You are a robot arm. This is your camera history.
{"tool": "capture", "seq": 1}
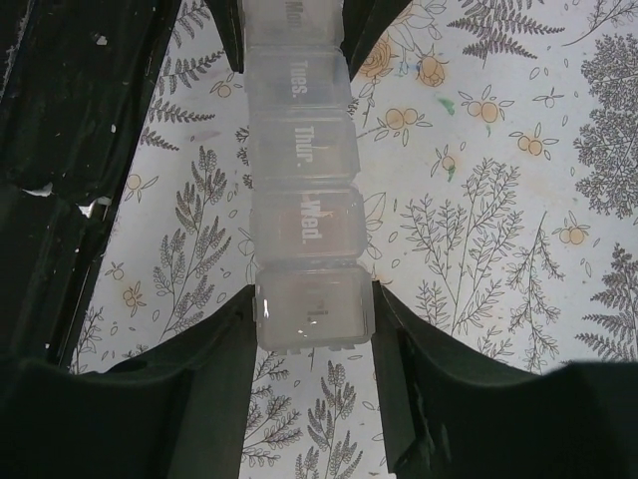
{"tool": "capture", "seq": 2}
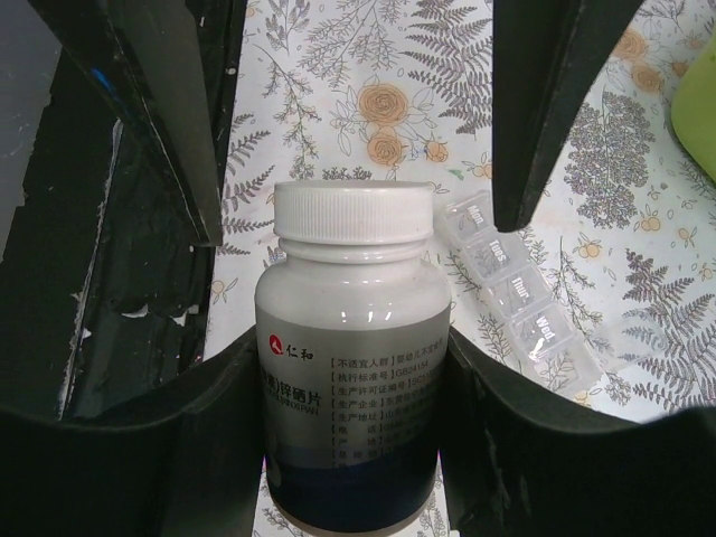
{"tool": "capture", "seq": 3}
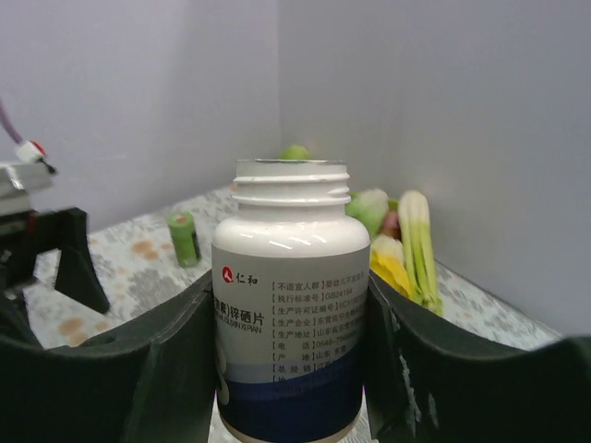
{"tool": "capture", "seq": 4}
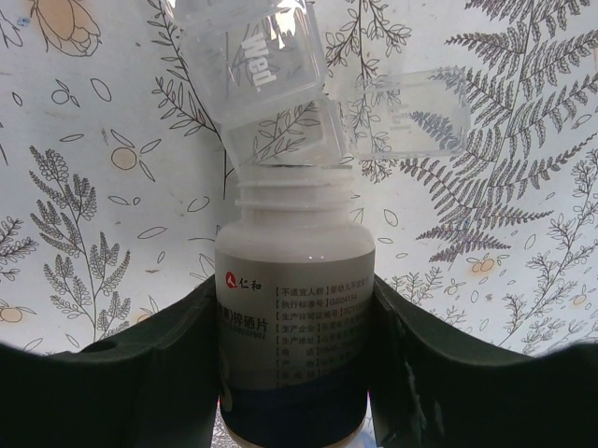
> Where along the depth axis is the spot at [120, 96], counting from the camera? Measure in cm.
about 12.8 centimeters
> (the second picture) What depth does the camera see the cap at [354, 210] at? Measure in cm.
about 9.1 centimeters
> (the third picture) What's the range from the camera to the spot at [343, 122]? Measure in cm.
about 84.0 centimeters
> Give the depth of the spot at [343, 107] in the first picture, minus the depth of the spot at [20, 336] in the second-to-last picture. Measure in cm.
-16.8 centimeters
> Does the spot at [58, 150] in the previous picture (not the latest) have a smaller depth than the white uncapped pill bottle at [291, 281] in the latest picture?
nope
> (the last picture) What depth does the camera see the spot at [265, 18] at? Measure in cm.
about 10.3 centimeters
